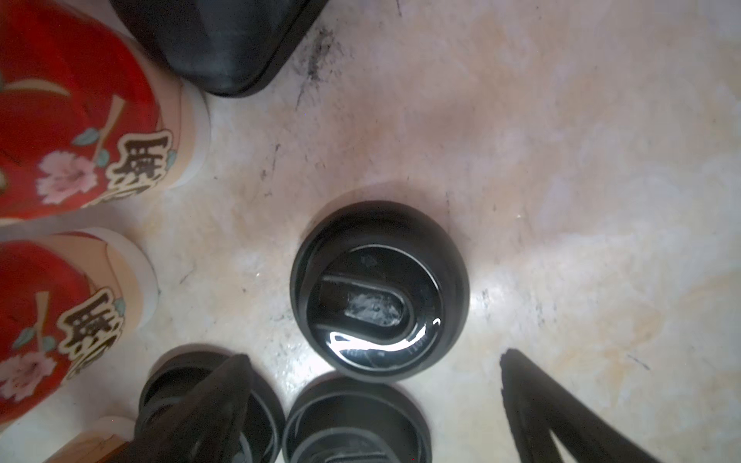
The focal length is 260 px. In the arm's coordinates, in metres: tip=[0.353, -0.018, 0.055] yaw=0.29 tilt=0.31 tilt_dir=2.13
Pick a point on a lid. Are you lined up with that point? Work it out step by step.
Lid: pixel (379, 278)
Where the gripper would land: (379, 333)
Offset right in the image ≈ -0.001 m
Offset up in the image ≈ 0.026 m
Image right, in the arm's axes = (cos(yaw), sin(yaw)) = (cos(0.29), sin(0.29)) = (0.958, 0.286)
Image up, in the arm's axes = (-sin(yaw), cos(yaw)) = (-0.286, 0.958)
Move = offset right × image right + offset up × image up = -0.001 × (0.958, 0.286) + 0.026 × (-0.286, 0.958) = (-0.008, 0.025) m
Target = tip + move = (0.353, -0.018) + (-0.008, 0.025) = (0.345, 0.007) m
Distance to move = √((-0.008)² + 0.025²) = 0.026 m
Lined up (within 0.02 m)? 0.026 ≥ 0.02, so no
